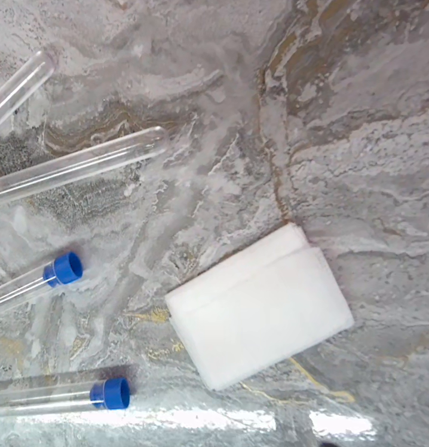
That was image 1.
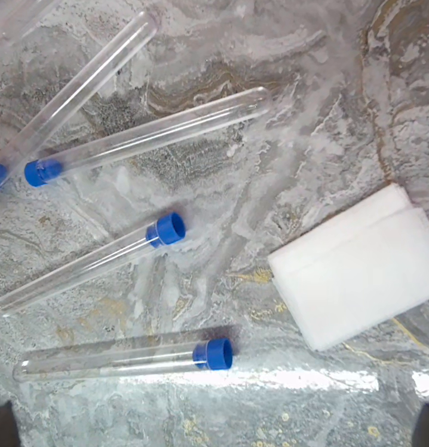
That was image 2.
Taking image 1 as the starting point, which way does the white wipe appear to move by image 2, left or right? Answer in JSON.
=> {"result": "right"}
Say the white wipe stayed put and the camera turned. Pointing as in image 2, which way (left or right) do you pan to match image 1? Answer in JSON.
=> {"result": "right"}
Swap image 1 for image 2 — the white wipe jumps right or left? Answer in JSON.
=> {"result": "right"}
